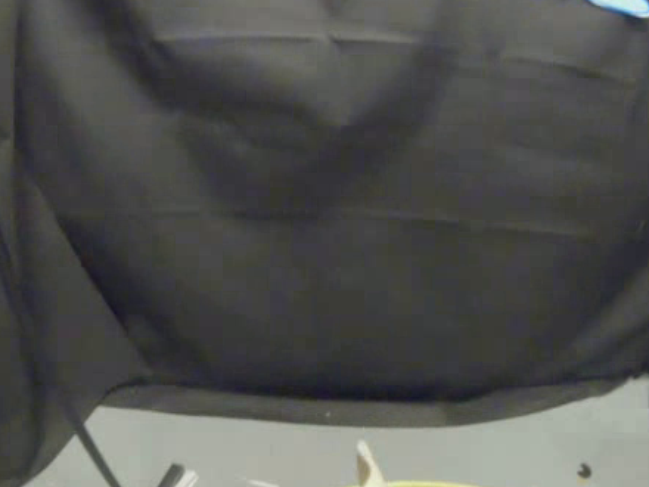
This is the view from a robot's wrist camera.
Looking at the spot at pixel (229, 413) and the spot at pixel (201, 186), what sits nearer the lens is the spot at pixel (201, 186).
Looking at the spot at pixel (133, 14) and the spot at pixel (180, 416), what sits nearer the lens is the spot at pixel (133, 14).
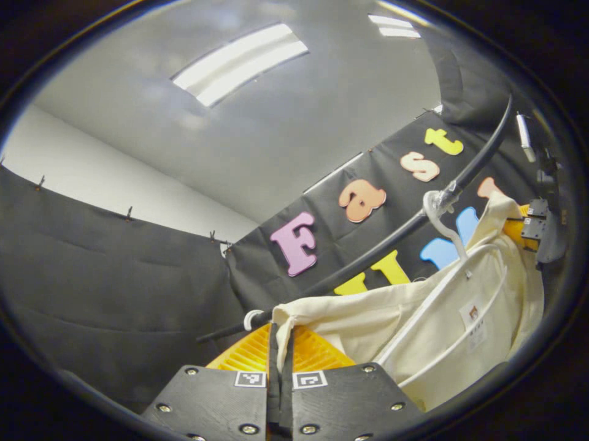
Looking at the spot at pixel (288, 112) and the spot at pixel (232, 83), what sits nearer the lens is the spot at pixel (232, 83).
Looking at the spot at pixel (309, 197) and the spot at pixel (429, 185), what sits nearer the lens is the spot at pixel (429, 185).
